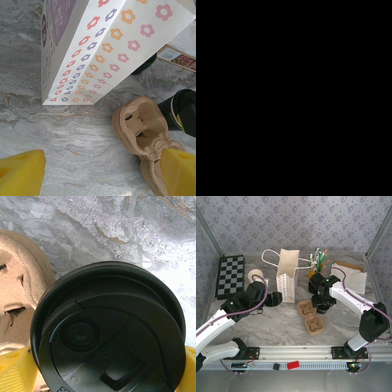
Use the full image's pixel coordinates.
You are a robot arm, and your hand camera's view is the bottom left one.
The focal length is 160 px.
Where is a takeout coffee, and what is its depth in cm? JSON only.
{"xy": [109, 331], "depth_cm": 7.2}
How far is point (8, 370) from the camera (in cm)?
6.6
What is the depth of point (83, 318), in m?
0.070
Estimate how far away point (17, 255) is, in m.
0.107
